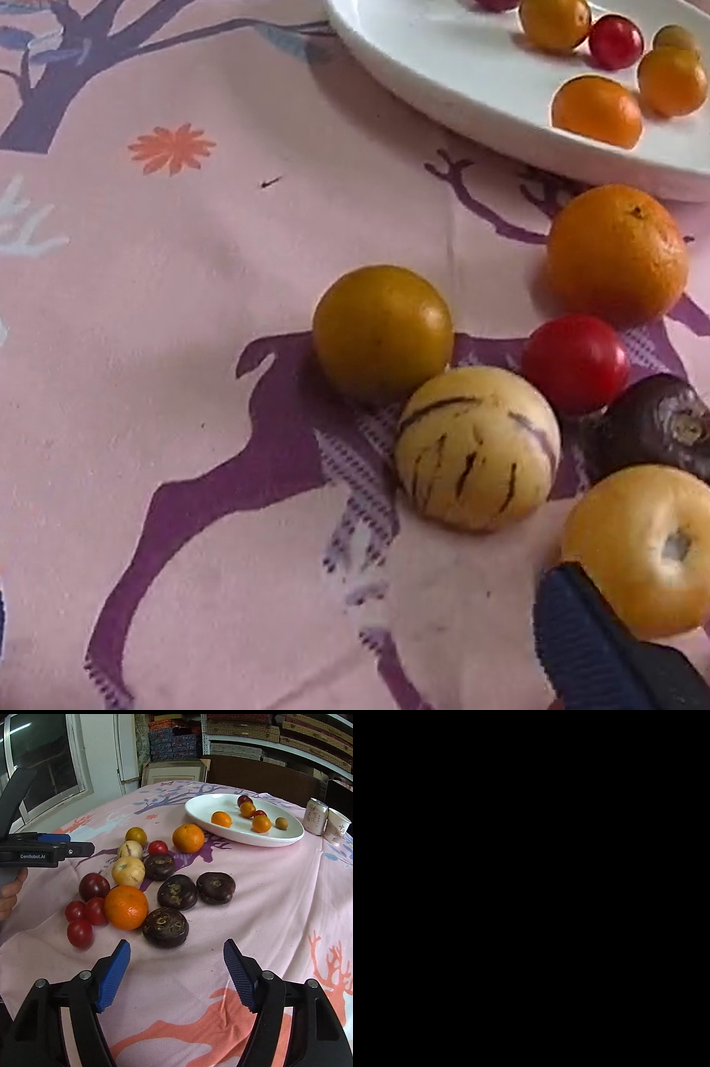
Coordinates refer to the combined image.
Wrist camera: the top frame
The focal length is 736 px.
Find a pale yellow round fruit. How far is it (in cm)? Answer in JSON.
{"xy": [648, 548], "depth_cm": 14.2}
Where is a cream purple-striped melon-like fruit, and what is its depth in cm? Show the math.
Position in the image: (475, 446)
Edge pixels: (460, 531), (494, 368)
Span in the image = sqrt((494 - 460)**2 + (531 - 368)**2) = 167 px
Real span ~ 4.0 cm
Depth = focal length * real span / span in the image = 736 * 4.0 / 167 = 17.6 cm
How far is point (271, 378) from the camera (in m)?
0.21
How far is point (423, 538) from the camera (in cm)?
17.5
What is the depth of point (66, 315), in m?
0.22
